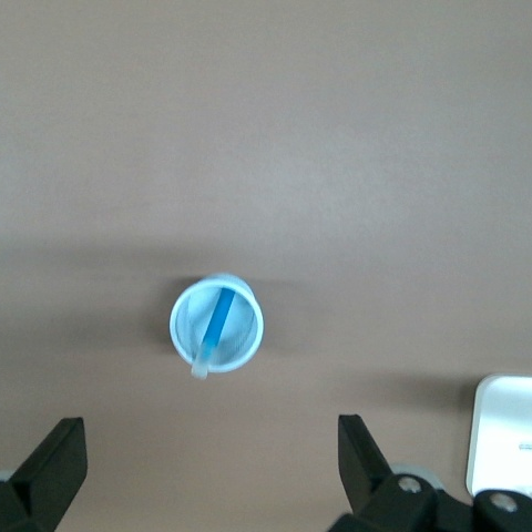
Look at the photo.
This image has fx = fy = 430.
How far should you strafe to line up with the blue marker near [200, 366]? The side offset from the fingertips to the blue marker near [200, 366] works out to 2.6 centimetres left.
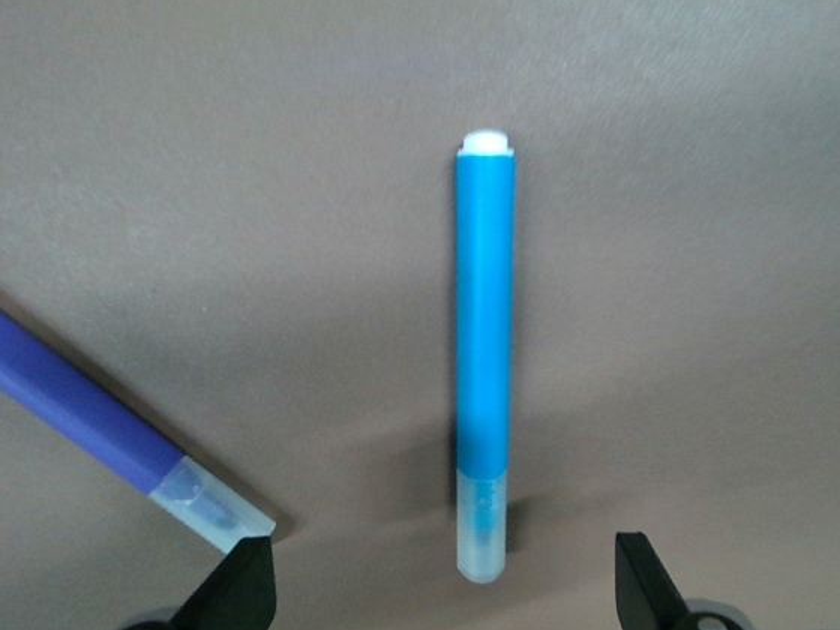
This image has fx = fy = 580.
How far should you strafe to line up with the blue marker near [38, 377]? The side offset from the fingertips to the blue marker near [38, 377] works out to 11.2 centimetres left.
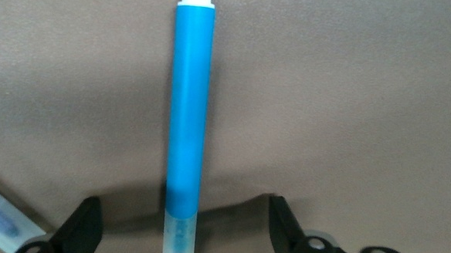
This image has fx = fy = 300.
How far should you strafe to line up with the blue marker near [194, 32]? The side offset from the fingertips to the blue marker near [194, 32] works out to 0.6 centimetres right.
